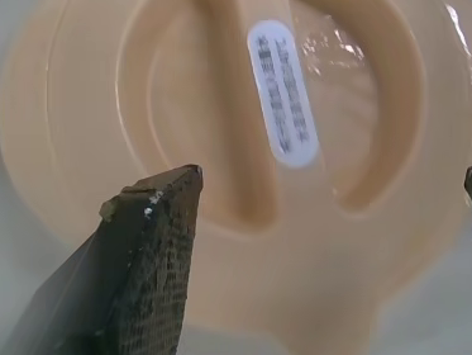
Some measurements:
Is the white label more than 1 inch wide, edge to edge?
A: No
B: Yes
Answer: A
